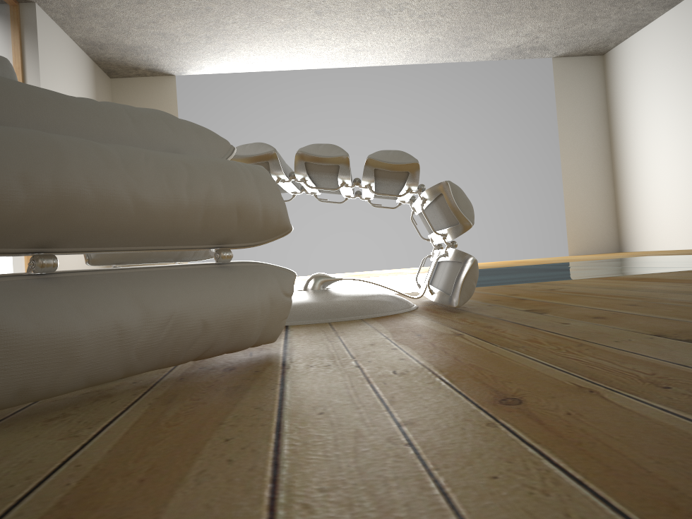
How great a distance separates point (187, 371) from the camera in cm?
86

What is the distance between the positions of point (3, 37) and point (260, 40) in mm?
2399

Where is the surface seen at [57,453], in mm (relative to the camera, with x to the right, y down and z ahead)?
(-228, 153, 499)

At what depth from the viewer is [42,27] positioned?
17.1 feet

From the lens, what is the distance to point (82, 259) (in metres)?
5.84

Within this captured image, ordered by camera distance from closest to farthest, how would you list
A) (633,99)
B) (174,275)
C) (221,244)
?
(174,275) < (221,244) < (633,99)

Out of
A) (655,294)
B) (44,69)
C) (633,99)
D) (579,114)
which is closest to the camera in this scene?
(655,294)

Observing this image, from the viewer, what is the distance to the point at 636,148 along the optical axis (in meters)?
7.13

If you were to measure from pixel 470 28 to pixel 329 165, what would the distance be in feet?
18.4

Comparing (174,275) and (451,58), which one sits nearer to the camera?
(174,275)

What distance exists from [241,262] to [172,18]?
17.6ft

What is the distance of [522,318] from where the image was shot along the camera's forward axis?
1204mm

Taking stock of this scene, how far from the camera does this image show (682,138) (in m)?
6.29

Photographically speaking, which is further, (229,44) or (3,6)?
(229,44)

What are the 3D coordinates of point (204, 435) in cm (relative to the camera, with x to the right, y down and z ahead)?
(-12, 15, 52)

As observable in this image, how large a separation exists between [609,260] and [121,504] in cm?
456

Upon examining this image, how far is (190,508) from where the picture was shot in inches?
14.3

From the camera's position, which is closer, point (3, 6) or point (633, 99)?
point (3, 6)

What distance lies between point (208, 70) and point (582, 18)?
161 inches

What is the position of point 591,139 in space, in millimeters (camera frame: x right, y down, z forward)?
(3023, -1479, 7669)

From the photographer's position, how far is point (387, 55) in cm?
709

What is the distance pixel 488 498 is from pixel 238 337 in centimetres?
57

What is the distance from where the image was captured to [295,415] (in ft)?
1.86
